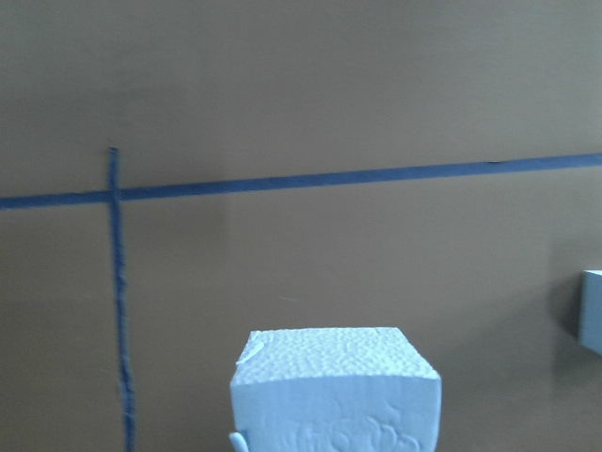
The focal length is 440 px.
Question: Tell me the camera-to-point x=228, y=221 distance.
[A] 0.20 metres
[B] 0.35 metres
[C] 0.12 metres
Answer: [B] 0.35 metres

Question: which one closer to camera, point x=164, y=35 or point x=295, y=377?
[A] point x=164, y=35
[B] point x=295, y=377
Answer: [B] point x=295, y=377

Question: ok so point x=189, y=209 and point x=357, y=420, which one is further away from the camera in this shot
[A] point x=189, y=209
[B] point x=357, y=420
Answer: [A] point x=189, y=209

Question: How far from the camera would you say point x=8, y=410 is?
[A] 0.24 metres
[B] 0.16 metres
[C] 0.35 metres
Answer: [C] 0.35 metres

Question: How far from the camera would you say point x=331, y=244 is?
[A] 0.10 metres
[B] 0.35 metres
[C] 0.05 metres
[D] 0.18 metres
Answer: [B] 0.35 metres

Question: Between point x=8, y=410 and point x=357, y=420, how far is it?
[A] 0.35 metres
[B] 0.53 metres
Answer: [A] 0.35 metres

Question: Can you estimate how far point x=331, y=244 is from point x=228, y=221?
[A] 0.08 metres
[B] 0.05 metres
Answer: [A] 0.08 metres

